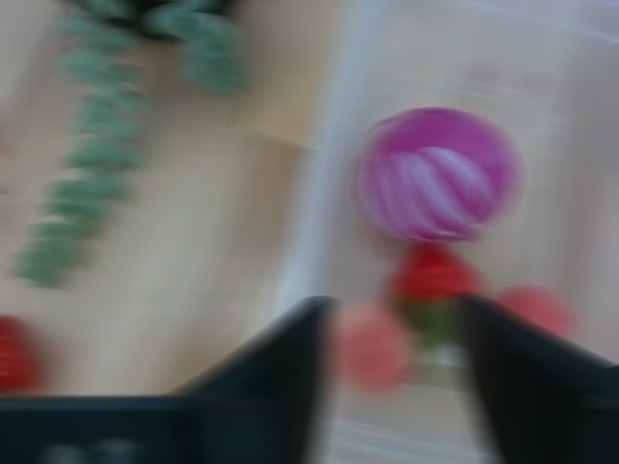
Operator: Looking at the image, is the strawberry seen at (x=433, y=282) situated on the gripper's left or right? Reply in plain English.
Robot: Right, judging by the image.
